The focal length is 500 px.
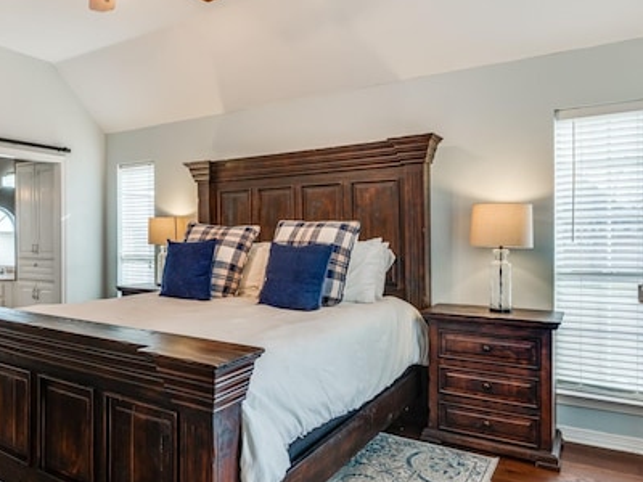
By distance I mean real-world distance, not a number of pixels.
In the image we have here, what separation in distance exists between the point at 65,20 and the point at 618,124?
3973 millimetres

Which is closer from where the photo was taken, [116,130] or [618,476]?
[618,476]

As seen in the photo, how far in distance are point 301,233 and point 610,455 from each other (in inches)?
88.1

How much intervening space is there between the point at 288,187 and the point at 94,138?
2.57 m

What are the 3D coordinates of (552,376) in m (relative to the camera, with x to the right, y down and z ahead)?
(1.24, 0.74, 2.82)

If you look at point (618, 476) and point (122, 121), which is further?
point (122, 121)

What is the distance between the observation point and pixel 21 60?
4.45 meters

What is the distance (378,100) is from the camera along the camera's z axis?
3.81 meters

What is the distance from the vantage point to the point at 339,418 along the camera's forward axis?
7.68 feet

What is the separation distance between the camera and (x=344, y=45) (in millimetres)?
3606

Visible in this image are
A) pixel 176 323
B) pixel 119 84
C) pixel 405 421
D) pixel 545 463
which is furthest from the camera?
pixel 119 84

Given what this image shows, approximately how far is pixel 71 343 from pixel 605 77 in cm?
321

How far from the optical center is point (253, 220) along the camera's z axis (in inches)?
164

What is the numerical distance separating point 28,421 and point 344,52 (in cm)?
302

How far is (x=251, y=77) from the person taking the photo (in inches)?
162

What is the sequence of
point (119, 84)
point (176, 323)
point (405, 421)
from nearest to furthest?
point (176, 323)
point (405, 421)
point (119, 84)

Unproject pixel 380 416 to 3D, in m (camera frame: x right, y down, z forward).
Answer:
(0.31, 0.95, 2.73)

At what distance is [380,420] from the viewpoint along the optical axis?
2735mm

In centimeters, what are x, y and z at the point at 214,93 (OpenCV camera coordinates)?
(-96, -131, 439)

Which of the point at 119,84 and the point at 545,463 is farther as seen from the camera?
the point at 119,84

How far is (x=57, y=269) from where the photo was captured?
4.95 metres

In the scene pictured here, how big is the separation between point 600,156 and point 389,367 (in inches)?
70.4

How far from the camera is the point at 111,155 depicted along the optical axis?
5.30m
